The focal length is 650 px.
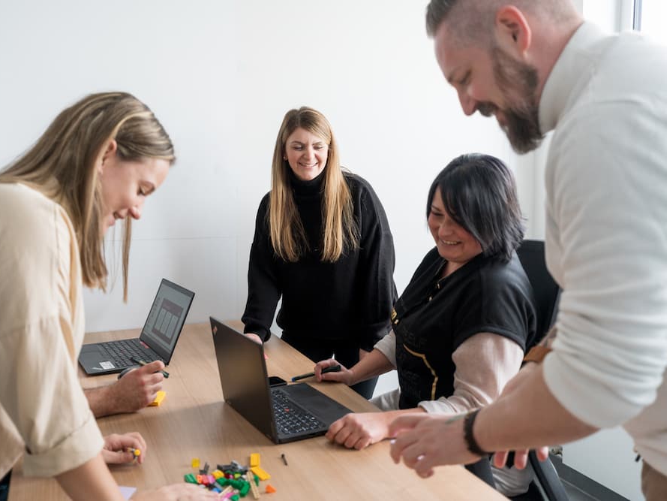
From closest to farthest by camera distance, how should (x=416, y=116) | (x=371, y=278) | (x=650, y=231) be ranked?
(x=650, y=231) → (x=371, y=278) → (x=416, y=116)

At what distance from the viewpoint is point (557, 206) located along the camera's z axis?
34.4 inches

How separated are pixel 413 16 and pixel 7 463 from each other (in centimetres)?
260

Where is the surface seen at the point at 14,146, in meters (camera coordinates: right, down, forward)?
(-1.21, -0.40, 2.45)

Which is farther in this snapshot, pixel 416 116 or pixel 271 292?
pixel 416 116

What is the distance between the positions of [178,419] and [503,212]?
0.99m

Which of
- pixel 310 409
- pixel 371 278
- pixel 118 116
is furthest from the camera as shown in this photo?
pixel 371 278

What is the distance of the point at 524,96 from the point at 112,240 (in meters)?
2.04

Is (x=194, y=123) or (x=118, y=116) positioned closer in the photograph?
(x=118, y=116)

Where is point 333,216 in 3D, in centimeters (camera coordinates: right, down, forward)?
(0, -13, 246)

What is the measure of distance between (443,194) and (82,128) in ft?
3.17

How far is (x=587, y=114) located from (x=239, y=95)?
7.02 ft

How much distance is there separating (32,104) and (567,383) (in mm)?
2307

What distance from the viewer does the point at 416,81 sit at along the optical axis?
308 cm

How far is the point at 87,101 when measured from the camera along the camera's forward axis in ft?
3.85

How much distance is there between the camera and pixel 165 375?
1.96 m

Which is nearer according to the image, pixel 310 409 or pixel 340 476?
pixel 340 476

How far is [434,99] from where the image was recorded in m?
3.13

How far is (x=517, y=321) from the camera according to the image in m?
1.60

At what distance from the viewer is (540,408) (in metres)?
0.83

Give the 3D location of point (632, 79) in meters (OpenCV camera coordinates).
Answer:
(0.37, -0.21, 0.81)

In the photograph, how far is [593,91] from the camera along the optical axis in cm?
83

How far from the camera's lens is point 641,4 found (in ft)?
9.61
